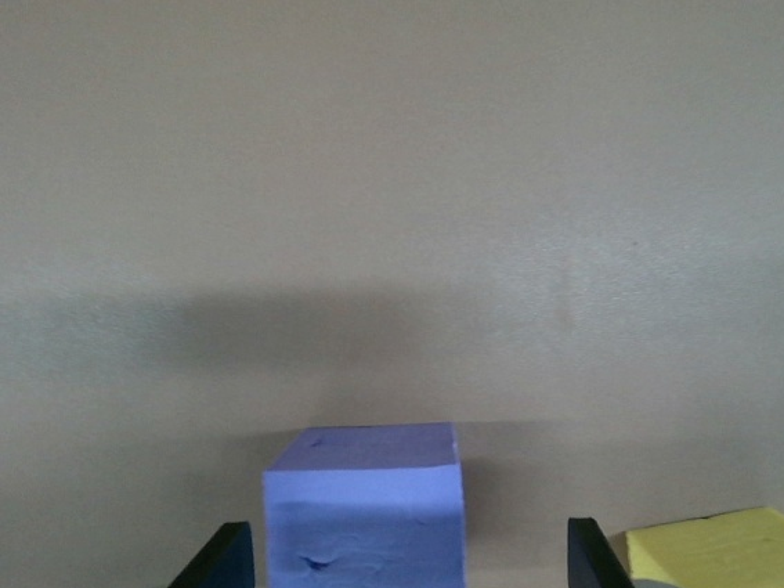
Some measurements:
Q: Could a small leftward step, from the camera's view, help line the gripper up with the yellow block located at (744,561)?
A: no
Q: In a sideways sweep starting at the far right edge of the camera view, does the gripper line up with the yellow block located at (744,561) after or before its current spot?
A: before
